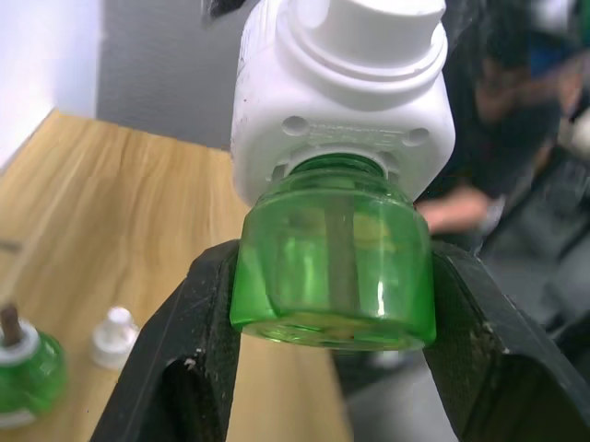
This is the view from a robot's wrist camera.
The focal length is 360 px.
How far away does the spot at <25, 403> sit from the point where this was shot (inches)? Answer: about 7.6 inches
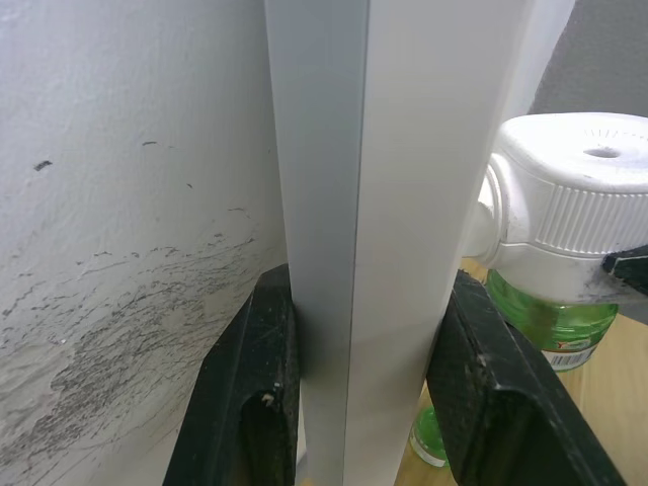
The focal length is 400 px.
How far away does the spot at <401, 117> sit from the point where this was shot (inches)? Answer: about 2.0 inches
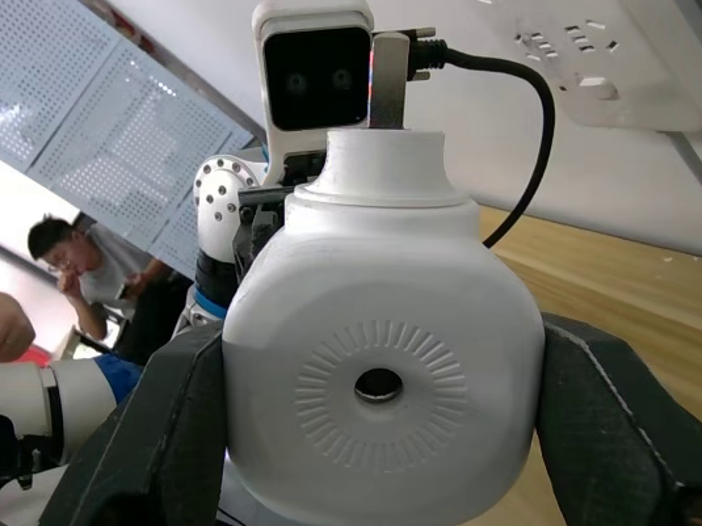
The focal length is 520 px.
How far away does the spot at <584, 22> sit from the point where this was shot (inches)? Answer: about 8.5 inches
